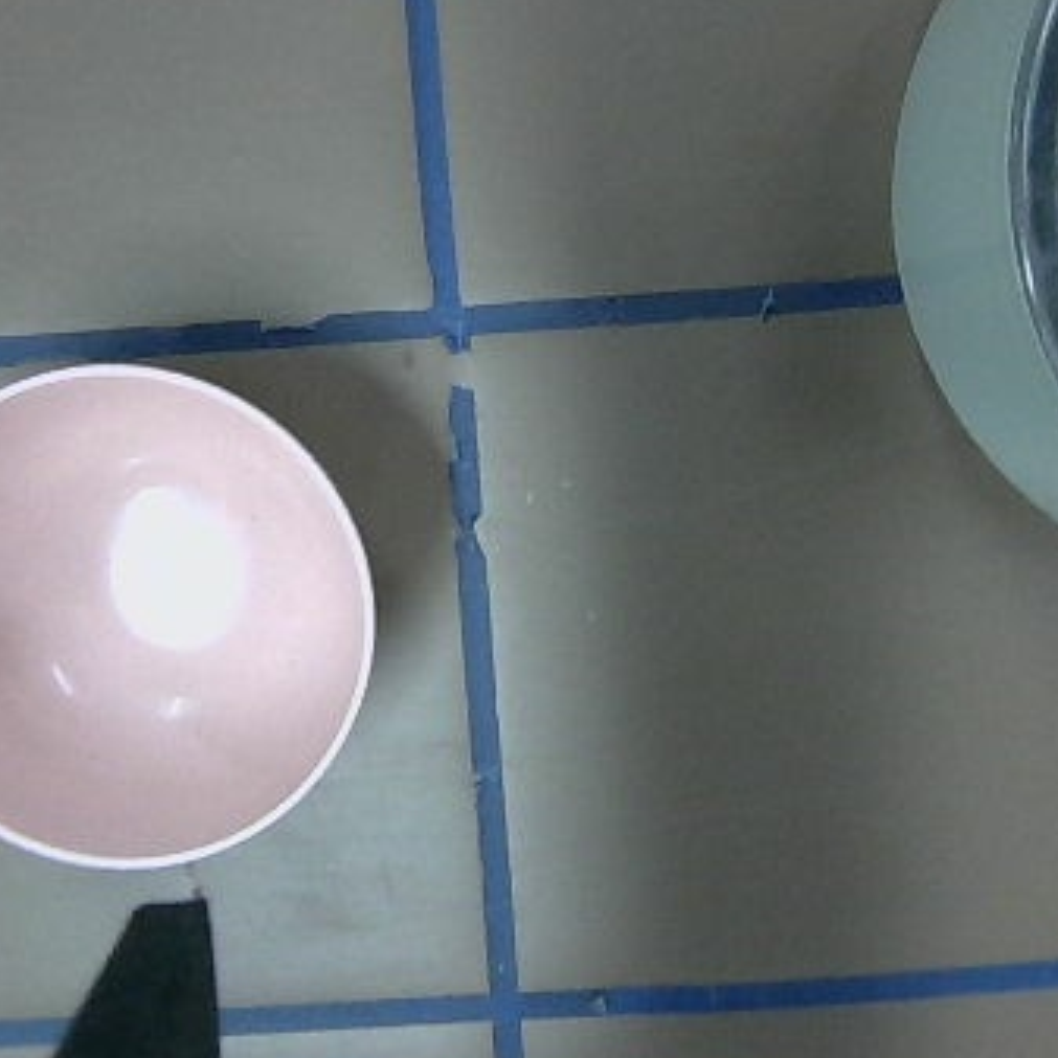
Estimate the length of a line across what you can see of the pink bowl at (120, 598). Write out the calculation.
Physical size ≈ 15.2 cm
Opposite edges: (4, 389), (231, 844)
Apparent size = √((231 − 4)² + (844 − 389)²) = 508 px
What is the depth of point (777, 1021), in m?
0.517
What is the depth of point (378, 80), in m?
0.488
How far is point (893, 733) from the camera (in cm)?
50.4
